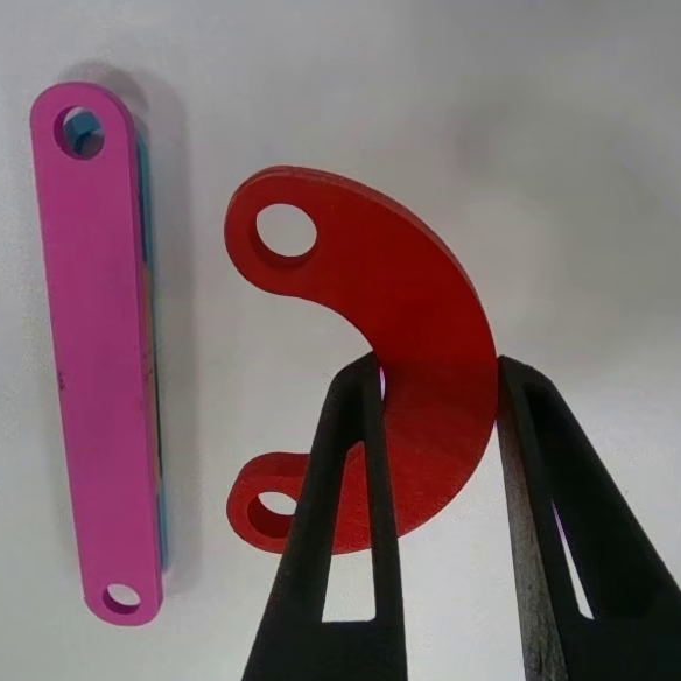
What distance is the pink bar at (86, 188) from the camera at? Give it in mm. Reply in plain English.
The depth of the pink bar at (86, 188) is 150 mm.
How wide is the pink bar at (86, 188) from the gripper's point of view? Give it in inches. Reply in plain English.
The breadth of the pink bar at (86, 188) is about 0.8 in.
